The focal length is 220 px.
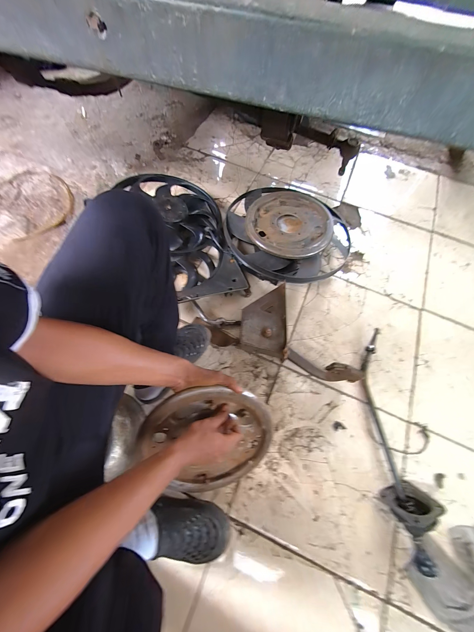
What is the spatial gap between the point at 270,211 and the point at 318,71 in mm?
467

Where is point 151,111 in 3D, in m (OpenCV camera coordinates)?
(-0.410, -0.974, 1.065)

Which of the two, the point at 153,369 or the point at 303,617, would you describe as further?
the point at 303,617

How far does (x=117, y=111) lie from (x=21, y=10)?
0.865 meters

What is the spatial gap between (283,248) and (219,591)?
859 mm

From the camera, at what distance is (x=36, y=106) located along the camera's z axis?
1.017 m

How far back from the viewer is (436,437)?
0.617 meters

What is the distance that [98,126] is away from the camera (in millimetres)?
981

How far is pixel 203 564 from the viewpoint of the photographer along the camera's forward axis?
1.604 ft

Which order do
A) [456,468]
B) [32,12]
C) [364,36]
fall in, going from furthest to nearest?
[456,468] → [32,12] → [364,36]

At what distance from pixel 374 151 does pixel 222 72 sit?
1000 mm

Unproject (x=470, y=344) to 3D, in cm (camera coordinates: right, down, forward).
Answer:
(74.0, 8.9, 70.8)

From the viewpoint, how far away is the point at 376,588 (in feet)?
1.639

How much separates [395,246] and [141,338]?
37.12 inches

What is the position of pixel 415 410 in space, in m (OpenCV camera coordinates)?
(0.514, 0.272, 0.643)

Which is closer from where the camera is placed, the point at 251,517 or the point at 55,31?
the point at 55,31

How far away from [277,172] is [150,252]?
0.874m

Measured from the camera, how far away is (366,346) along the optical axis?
707 mm

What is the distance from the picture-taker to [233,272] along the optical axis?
0.749 meters

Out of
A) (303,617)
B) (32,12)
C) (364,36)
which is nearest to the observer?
(364,36)

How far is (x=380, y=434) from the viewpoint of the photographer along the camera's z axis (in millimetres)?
622

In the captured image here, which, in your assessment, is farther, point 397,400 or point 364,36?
point 397,400

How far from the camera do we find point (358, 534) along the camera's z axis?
53.7 centimetres
